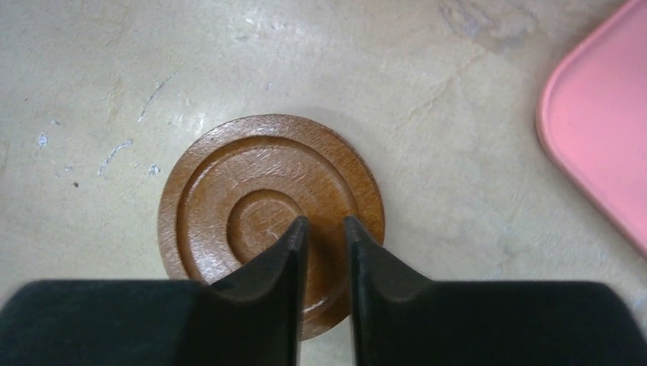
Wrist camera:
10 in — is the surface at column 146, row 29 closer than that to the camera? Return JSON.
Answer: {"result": true}
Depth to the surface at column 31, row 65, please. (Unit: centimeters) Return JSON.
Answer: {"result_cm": 19.0}
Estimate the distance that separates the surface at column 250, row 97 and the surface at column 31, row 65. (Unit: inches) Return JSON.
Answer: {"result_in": 5.2}
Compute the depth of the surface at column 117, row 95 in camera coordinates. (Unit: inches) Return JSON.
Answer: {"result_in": 7.3}
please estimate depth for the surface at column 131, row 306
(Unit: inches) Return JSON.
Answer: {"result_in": 1.3}
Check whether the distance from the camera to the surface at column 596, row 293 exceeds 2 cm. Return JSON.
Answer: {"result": true}
